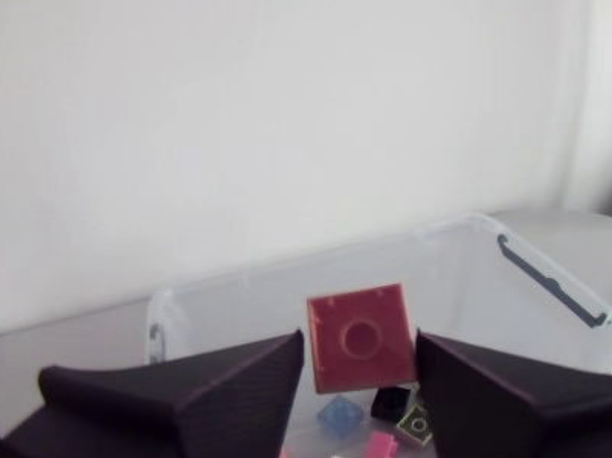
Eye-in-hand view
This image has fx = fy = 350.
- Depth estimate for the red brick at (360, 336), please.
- 104 mm
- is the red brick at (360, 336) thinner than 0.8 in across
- nope
